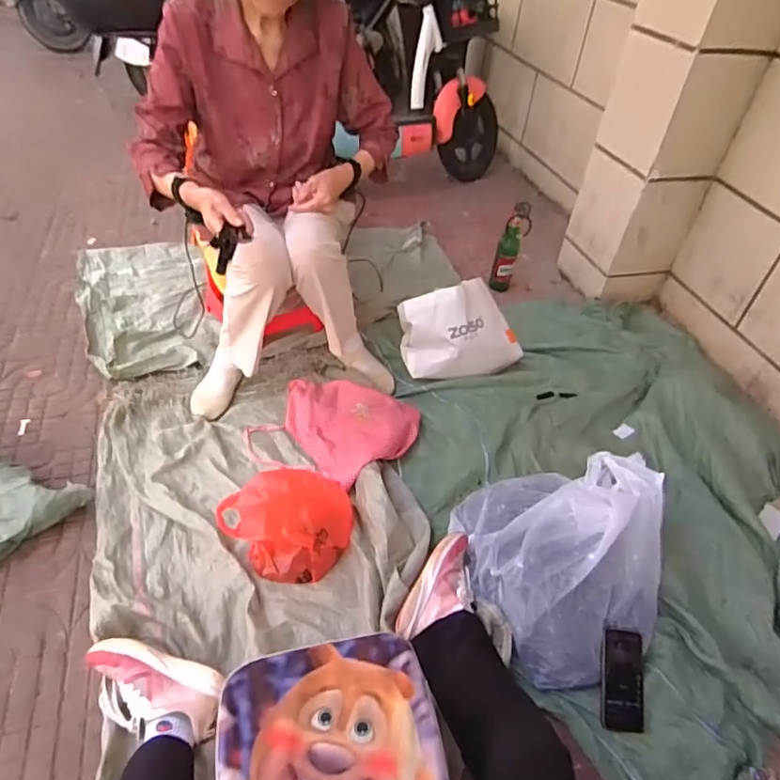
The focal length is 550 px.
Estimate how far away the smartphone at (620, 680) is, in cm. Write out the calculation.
Edges: (622, 629), (622, 732)
Actual size across the view ≈ 18.0 cm
Size in the image = 732 − 629 = 103 px
Distance = focal length × actual size / size in the image = 550 × 18.0 / 103 = 96.1 cm
